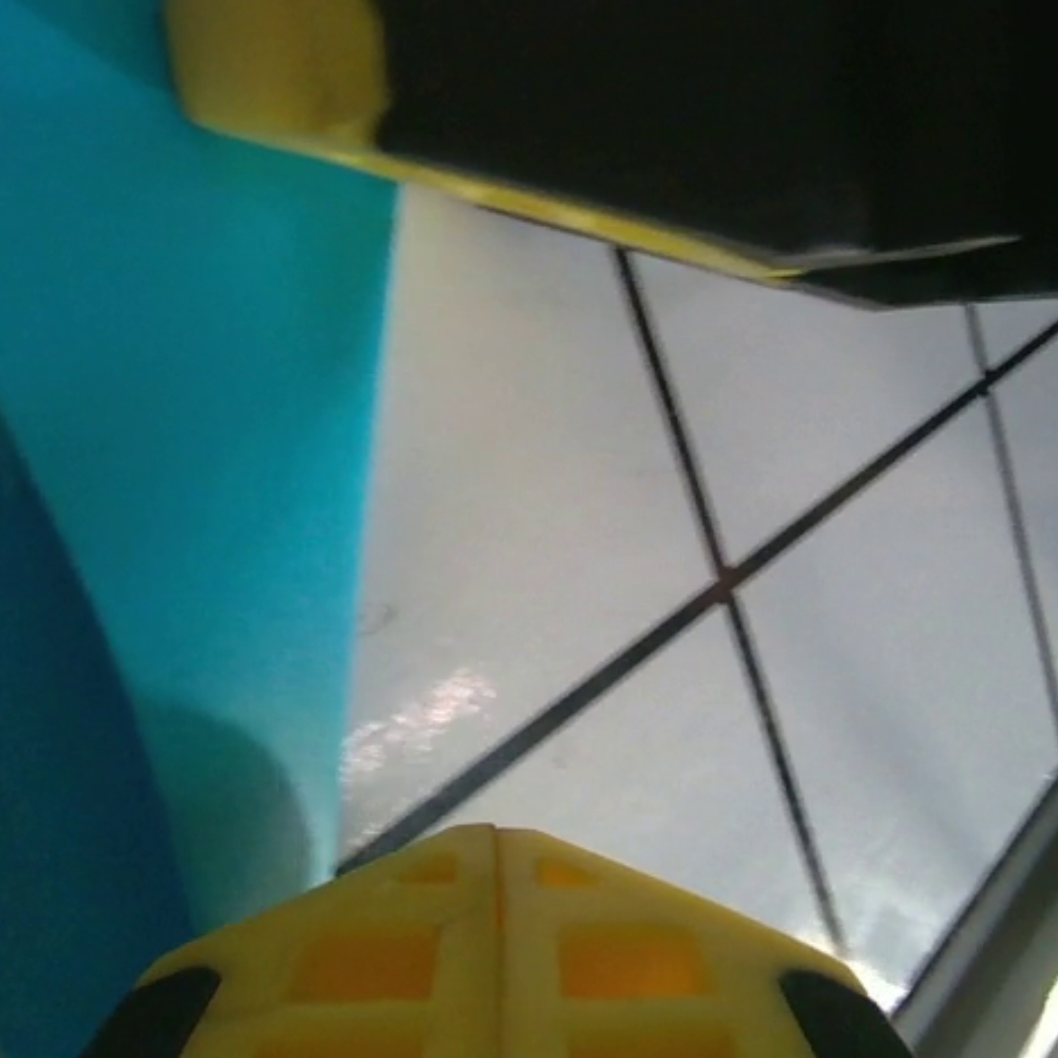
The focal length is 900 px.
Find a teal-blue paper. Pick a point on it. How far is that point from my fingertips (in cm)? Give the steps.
Where the fingertips would meet: pixel (487, 875), depth: about 9.4 cm
Teal-blue paper: pixel (164, 288), depth: about 9.3 cm
Forward = object depth - fingertip depth = 9.3 - 9.4 = -0.1 cm
Right of the fingertips: about -3.4 cm
Down from the fingertips: about -6.1 cm
Distance = sqrt(forward^2 + right^2 + down^2) = sqrt((-0.1)^2 + (-3.4)^2 + (-6.1)^2) = 7.0 cm
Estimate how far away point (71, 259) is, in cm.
8.8
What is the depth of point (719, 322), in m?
0.146
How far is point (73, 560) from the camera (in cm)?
8.8
